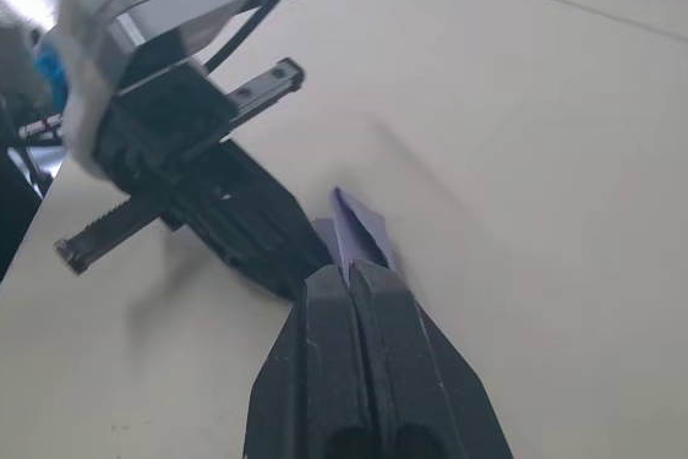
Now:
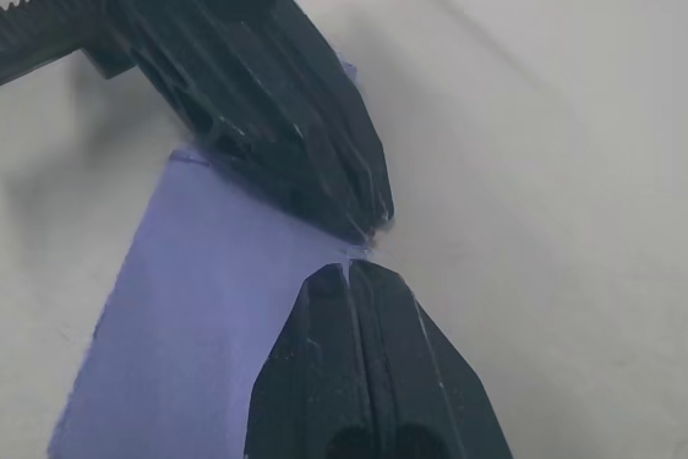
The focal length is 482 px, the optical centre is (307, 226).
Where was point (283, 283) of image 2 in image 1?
hidden
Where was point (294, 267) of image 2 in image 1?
hidden
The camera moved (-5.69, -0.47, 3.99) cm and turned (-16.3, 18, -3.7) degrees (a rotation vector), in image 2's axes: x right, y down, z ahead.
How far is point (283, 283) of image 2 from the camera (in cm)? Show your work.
Same point in image 1: hidden, so can't triangulate
Depth: about 10.2 cm
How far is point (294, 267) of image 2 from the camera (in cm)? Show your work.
Same point in image 1: hidden, so can't triangulate
Depth: about 10.5 cm
